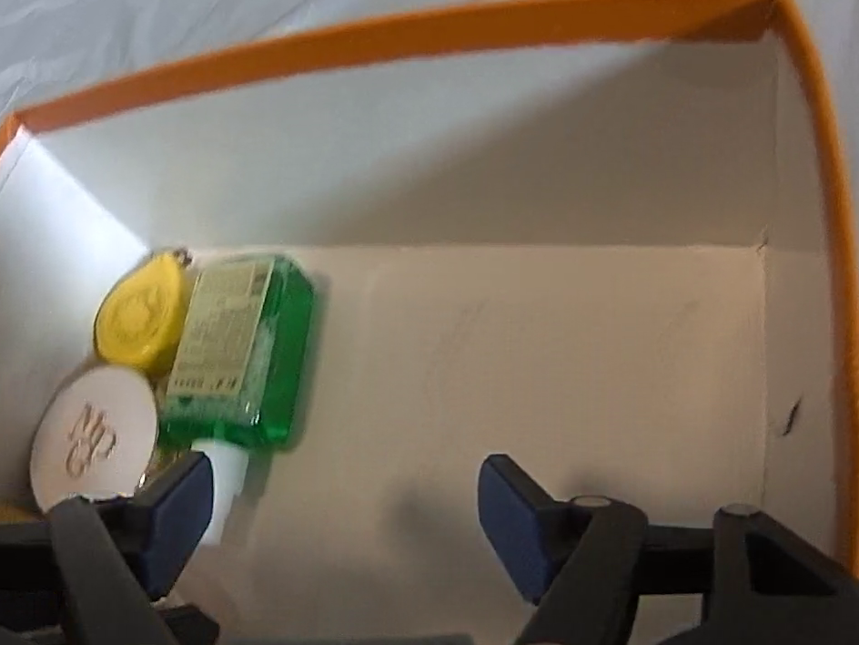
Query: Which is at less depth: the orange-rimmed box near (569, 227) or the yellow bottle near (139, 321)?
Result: The orange-rimmed box.
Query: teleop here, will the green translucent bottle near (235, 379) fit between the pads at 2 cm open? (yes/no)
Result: No.
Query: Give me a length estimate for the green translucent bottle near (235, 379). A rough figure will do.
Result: ~8 cm.
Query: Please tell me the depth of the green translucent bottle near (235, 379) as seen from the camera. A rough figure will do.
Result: ~25 cm.
